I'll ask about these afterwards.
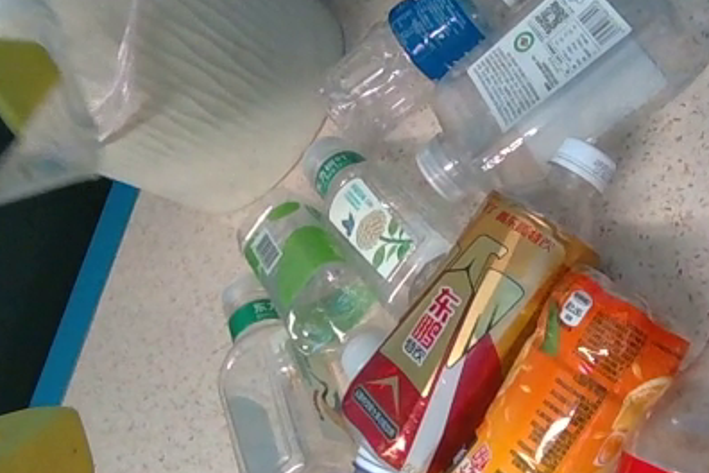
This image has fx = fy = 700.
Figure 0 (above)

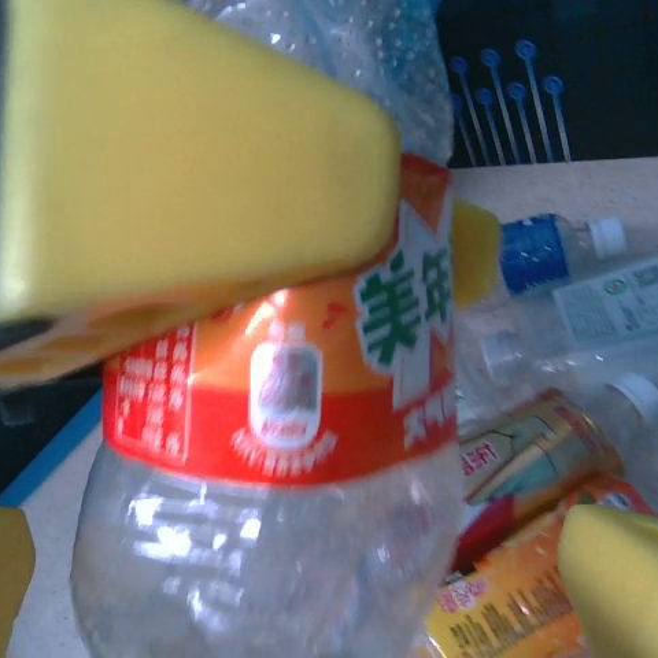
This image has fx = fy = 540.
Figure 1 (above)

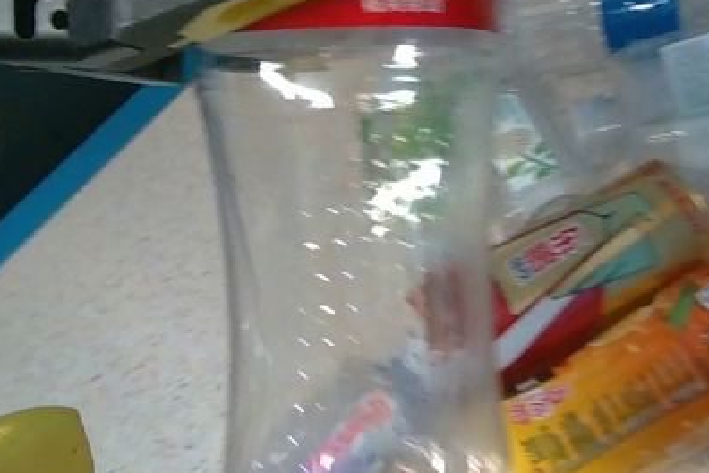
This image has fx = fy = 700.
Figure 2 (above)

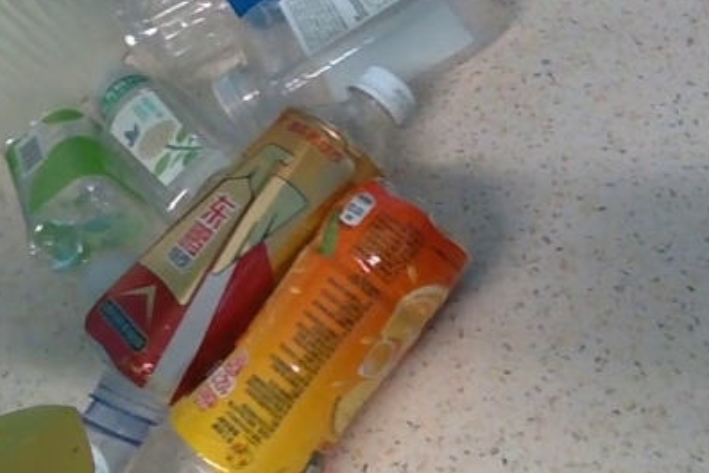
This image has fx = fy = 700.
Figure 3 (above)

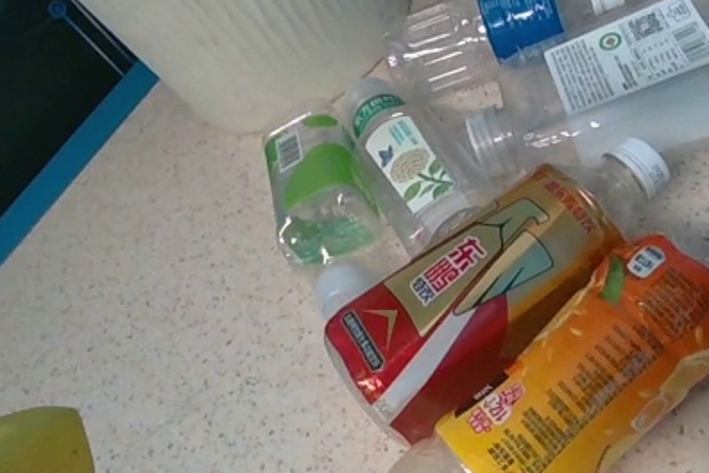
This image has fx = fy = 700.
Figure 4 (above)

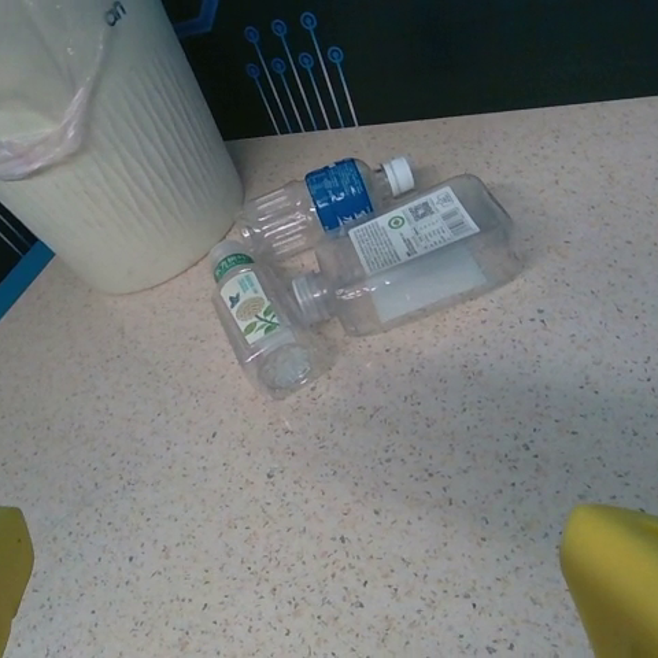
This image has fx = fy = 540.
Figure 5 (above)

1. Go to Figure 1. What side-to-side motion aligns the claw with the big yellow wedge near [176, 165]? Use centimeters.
left 1.1
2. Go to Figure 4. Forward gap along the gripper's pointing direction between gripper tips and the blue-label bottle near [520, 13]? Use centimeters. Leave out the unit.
37.3
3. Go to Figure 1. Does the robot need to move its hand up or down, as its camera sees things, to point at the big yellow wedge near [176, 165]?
up
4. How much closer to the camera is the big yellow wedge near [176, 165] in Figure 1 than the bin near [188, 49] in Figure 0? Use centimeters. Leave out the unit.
42.4
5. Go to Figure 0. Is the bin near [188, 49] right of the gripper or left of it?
left
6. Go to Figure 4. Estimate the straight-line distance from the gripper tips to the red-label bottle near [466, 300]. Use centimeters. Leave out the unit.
21.6
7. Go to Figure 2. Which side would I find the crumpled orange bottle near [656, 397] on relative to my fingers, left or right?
right
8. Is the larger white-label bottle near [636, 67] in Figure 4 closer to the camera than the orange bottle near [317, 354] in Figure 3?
nope
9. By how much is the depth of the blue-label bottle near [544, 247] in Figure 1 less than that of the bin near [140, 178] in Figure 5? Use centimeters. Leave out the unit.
7.2
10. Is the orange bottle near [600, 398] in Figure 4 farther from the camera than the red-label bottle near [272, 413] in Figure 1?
yep
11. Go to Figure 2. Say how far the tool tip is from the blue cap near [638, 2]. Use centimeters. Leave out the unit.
38.8
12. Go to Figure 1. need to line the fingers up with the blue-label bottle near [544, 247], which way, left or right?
right
